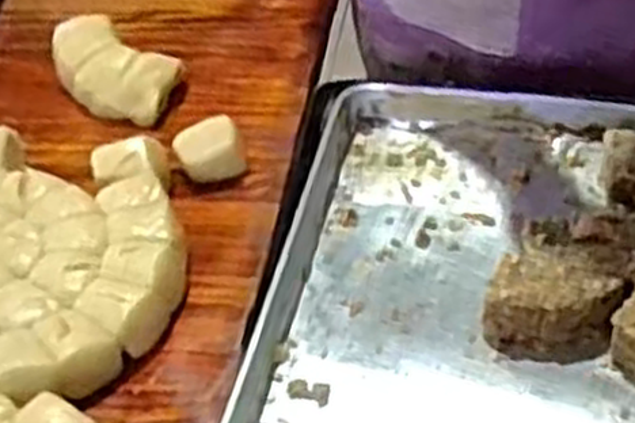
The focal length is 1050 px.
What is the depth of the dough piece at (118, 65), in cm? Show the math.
Edges: (51, 36), (167, 103)
Physical size ≈ 13.8 cm
Size in the image = sqrt((167 - 51)^2 + (103 - 36)^2) = 134 px
Depth = focal length * physical size / size in the image = 1050 * 13.8 / 134 = 108.1 cm
